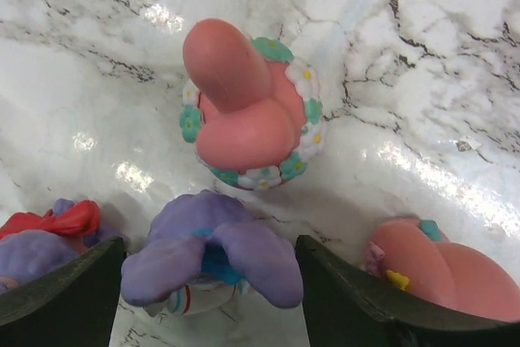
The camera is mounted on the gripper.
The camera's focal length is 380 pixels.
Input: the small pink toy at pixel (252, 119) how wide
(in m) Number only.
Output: 0.037
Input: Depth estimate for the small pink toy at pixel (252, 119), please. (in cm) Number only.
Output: 8.9
